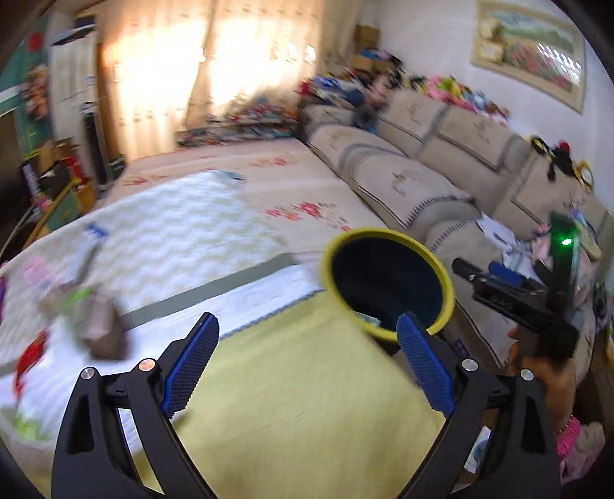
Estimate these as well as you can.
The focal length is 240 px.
is there a yellow cloth here
True or false? true
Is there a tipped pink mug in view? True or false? false
How much distance separates the camera from the surface at x=141, y=171? (in inches) 67.6
Report the depth value at the surface at x=383, y=215. (in inches) 51.8
